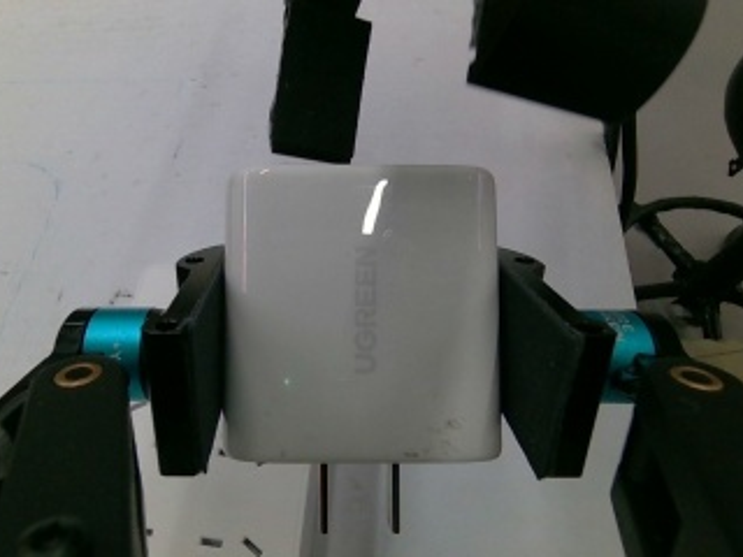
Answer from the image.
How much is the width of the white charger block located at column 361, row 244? 4.1 centimeters
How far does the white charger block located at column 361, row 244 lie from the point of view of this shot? 7.7 centimeters
